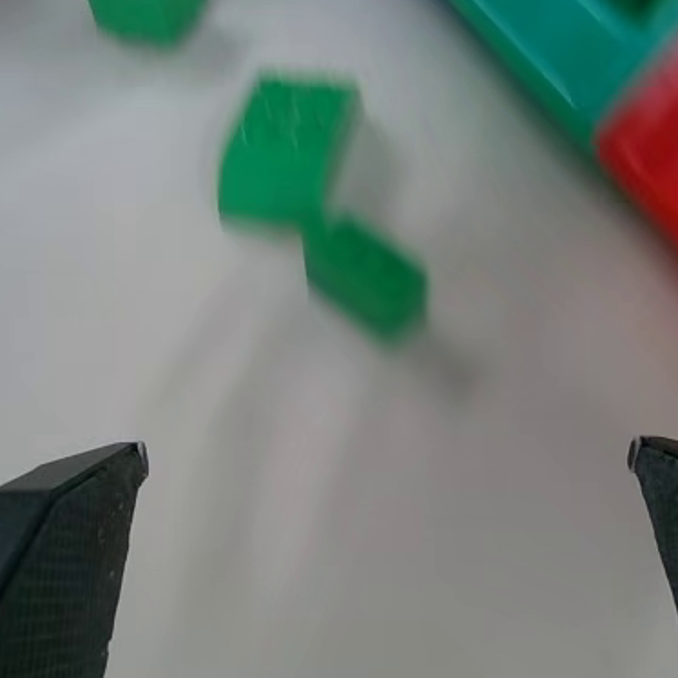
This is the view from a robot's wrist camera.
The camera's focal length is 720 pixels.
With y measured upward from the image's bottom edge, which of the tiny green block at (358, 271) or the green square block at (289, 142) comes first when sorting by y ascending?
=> the tiny green block
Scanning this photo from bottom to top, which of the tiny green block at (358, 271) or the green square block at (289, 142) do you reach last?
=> the green square block
